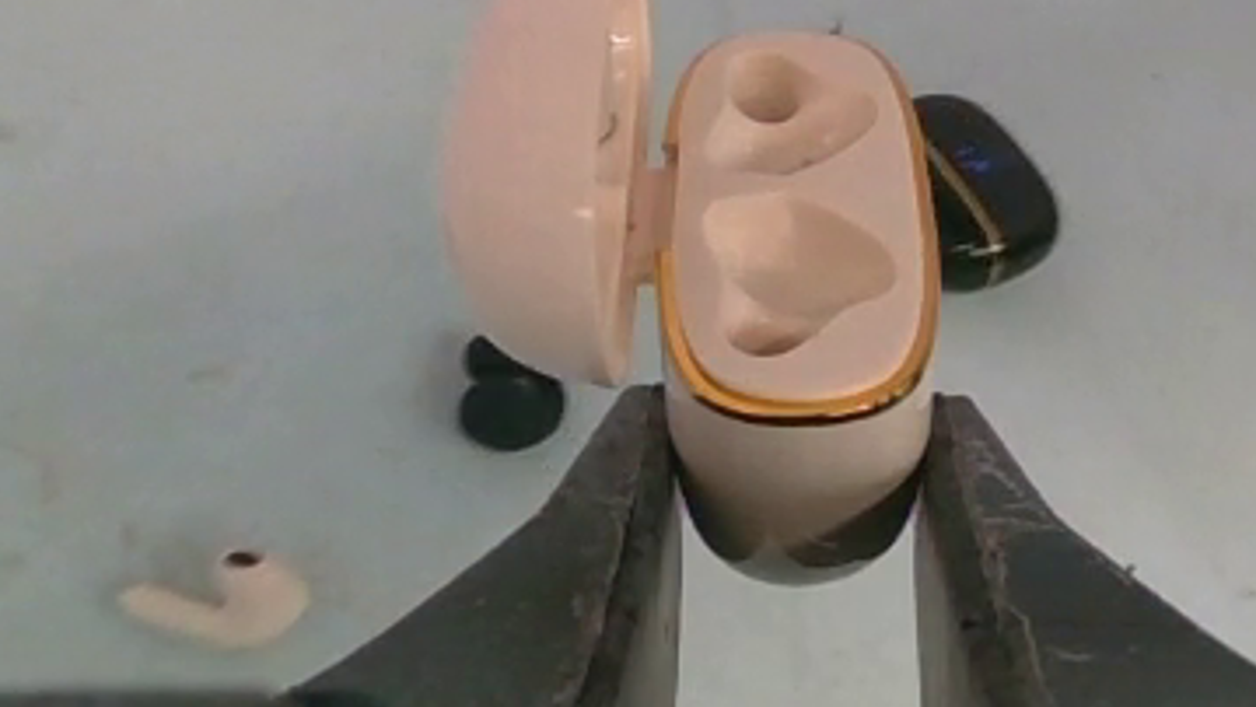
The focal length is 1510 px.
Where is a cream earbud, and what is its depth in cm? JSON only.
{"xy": [267, 596], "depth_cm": 26.7}
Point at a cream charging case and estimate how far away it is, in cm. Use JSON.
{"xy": [771, 229], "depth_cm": 12.6}
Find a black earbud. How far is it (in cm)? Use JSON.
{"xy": [516, 411], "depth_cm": 30.7}
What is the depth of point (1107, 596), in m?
0.10
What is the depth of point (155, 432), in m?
0.29
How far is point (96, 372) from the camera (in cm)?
29.6
